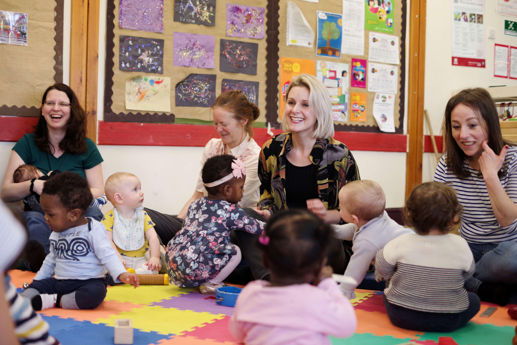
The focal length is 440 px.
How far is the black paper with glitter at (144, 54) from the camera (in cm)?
325.0
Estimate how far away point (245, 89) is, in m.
3.611
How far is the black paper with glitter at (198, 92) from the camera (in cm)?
343.8
